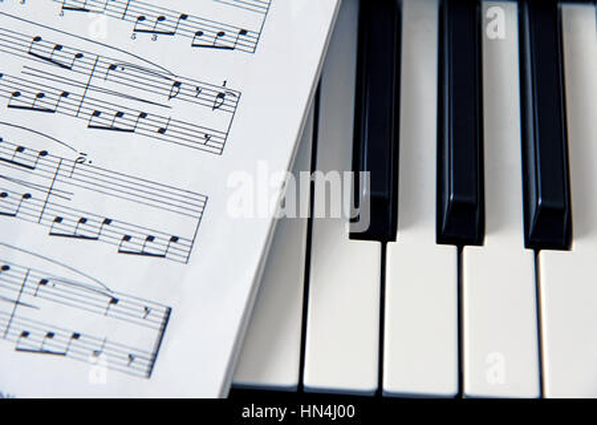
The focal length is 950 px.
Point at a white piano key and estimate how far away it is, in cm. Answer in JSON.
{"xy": [279, 298], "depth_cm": 29.3}
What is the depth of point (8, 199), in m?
0.293
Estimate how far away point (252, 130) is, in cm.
30.0
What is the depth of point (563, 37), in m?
0.325
